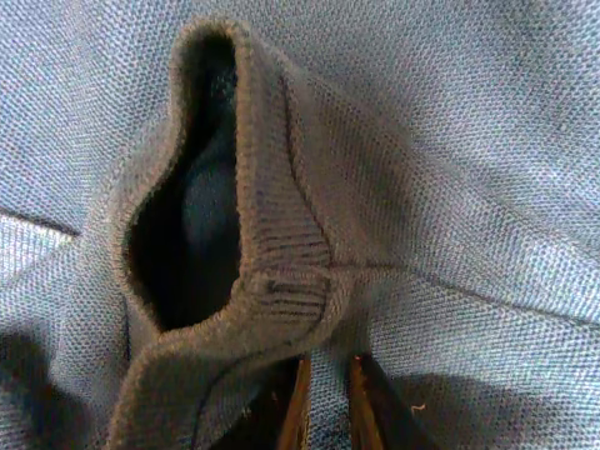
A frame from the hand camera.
Looking through the camera, the surface at [408, 90] is about 3 inches away.
The camera is separated from the surface at [521, 39] by 3 inches.
The surface at [543, 145] lies at roughly 3 inches from the camera.
